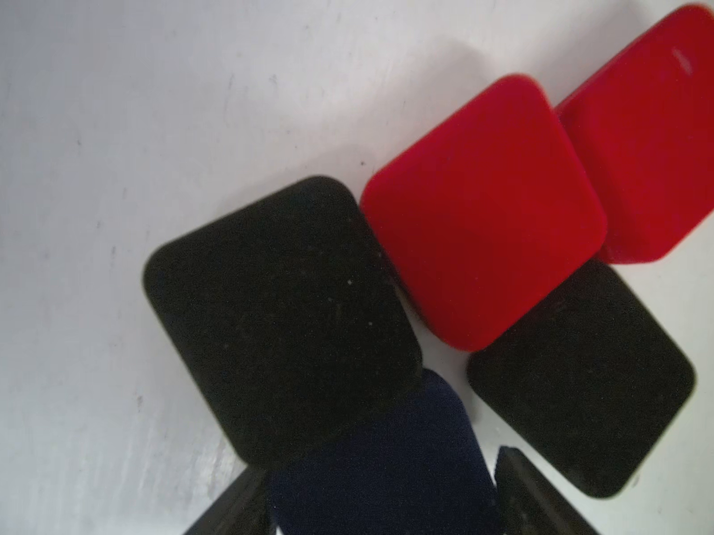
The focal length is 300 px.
Input: How far does the worktop at (60, 184) lie from the point of view of this shot? Report lengths in inches.
Output: 3.7 inches
Input: Estimate the depth separation of the surface at (114, 395) relative to the surface at (406, 362). Report lengths in inches.
Output: 0.8 inches
Input: How far is the dark blue brooch box at (385, 430) from where the picture was taken? Report lengths in inches.
Output: 3.0 inches
